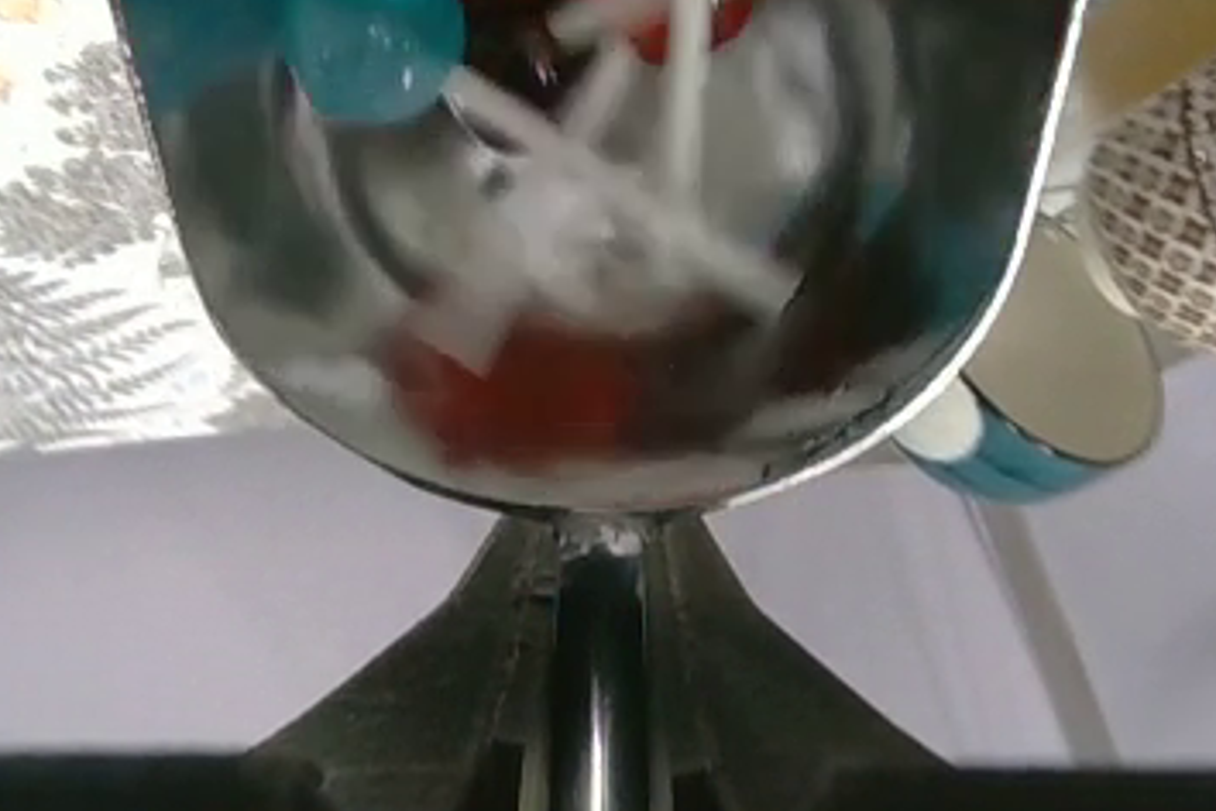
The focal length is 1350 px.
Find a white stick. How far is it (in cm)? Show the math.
Position in the image: (757, 280)
Edges: (446, 85), (789, 301)
Size in pixels = sqrt((789 - 446)^2 + (301 - 85)^2) = 405 px
Actual size ≈ 3.5 cm
Distance = focal length * actual size / size in pixels = 1350 * 3.5 / 405 = 11.7 cm
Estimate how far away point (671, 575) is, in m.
0.111
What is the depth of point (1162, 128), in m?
0.365
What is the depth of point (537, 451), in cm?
12.2
